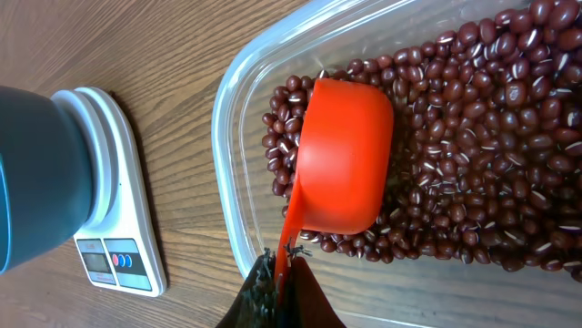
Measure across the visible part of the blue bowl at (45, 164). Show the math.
Real size ~ 13.1 cm
Edges: (46, 98), (46, 251)
Apparent size = 251 - 98 = 153 px
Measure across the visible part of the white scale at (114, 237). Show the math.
Real size ~ 21.4 cm
Edges: (82, 87), (127, 291)
Apparent size = sqrt((127 - 82)**2 + (291 - 87)**2) = 209 px
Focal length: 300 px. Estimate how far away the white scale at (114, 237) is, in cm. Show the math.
Depth = focal length * real size / apparent size = 300 * 21.4 / 209 = 30.7 cm
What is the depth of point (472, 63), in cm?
10.7
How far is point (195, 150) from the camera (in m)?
0.24
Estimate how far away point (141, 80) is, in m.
0.28
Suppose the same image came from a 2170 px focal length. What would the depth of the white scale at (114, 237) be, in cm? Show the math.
Depth = focal length * real size / apparent size = 2170 * 21.4 / 209 = 222.2 cm
